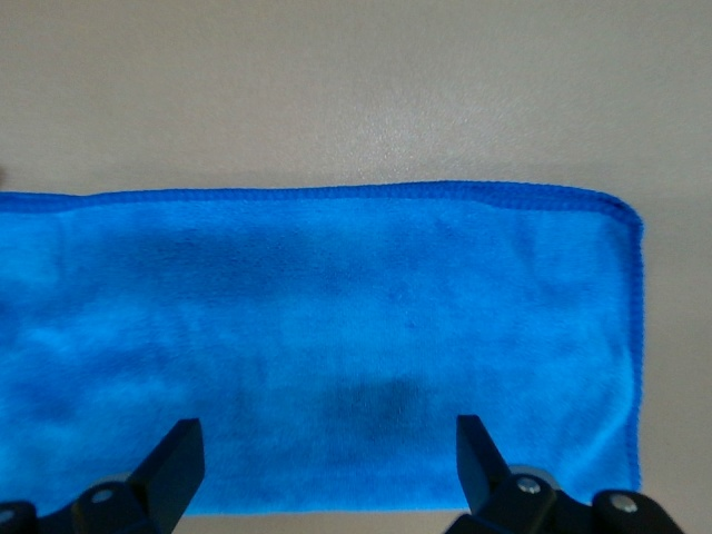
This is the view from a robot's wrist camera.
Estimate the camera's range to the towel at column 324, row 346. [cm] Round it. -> 19 cm
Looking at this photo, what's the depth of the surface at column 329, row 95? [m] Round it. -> 0.18 m
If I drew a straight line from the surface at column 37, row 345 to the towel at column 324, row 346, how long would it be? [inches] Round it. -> 5 in
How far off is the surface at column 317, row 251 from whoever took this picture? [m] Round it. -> 0.18 m
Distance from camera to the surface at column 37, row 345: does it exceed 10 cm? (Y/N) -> Y
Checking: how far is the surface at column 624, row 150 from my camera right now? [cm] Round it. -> 18 cm
